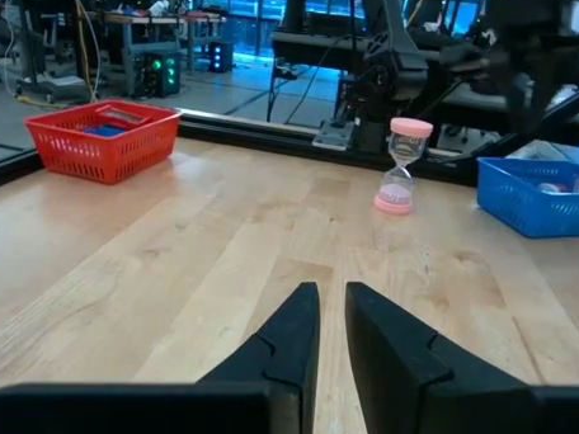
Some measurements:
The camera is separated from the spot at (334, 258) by 14.1in.
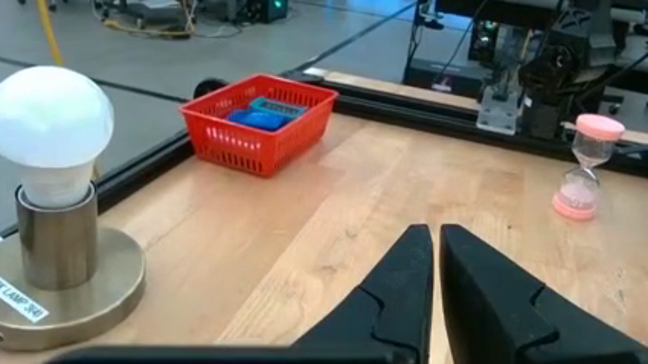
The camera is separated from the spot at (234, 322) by 13.4in.
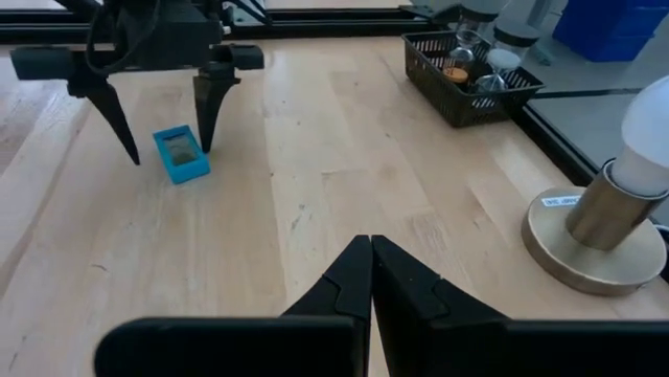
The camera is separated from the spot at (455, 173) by 13.6in.
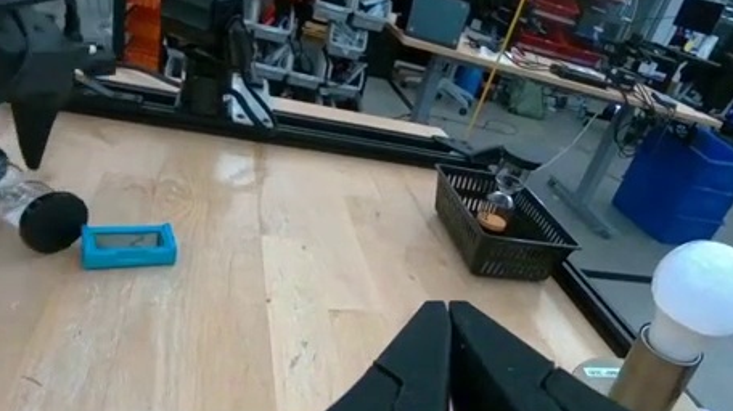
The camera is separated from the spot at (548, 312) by 18.9in.
